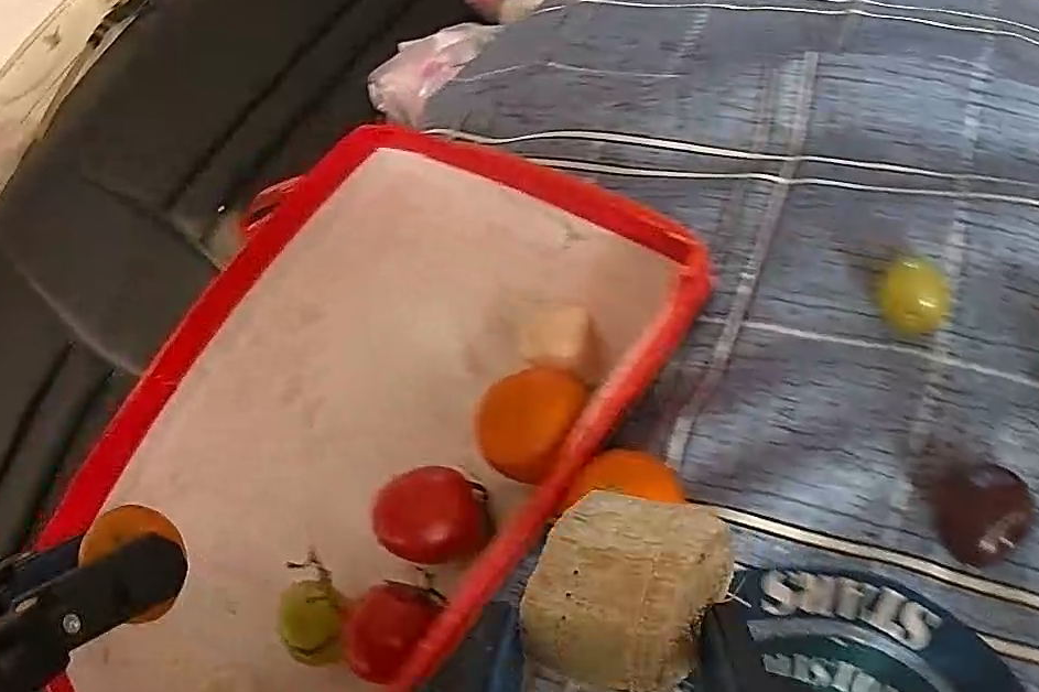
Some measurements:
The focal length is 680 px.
How far away from the viewer does the tray at column 334, row 363 sit in inches? about 10.5 inches
Wider than 0.7 inches? I mean the tan cut chunk at column 628, row 572. Answer yes or no. yes
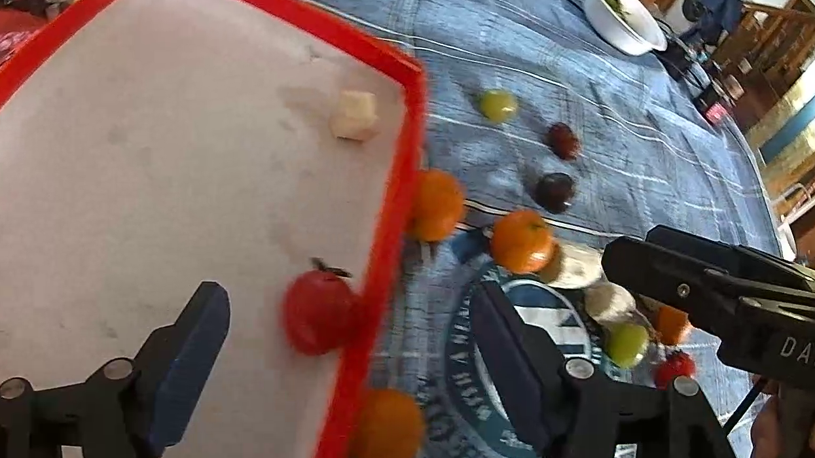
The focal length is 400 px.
How far away from the viewer does the green grape at column 628, row 341 sit in inches? about 7.2 inches
Wider than 3 inches? I mean the cherry tomato at column 323, row 314. Answer yes or no. no
